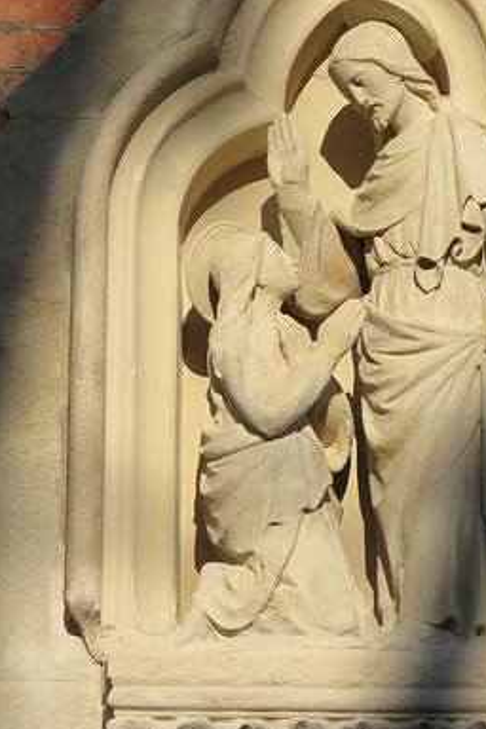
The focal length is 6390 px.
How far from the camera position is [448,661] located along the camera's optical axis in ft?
45.8

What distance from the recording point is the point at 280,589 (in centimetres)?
1415

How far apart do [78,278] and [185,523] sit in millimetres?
639

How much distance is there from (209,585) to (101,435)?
416mm

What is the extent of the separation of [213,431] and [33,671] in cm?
74

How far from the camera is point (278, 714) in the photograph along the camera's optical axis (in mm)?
13811

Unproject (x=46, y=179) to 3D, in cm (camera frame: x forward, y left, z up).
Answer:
(1464, 45, 42)

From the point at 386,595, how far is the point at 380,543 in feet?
0.55

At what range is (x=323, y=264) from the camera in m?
14.8

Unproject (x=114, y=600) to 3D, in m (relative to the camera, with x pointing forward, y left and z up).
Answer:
(14.15, 0.28, -0.52)

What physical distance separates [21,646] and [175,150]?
140 centimetres

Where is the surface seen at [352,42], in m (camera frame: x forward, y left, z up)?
(15.05, -0.26, 0.76)

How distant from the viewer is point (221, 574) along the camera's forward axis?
561 inches

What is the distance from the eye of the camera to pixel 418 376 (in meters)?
14.4

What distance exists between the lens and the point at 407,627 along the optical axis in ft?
46.2

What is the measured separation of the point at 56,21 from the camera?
17599 mm

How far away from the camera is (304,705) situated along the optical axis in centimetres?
1379

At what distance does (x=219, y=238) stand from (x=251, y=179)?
17.9 inches
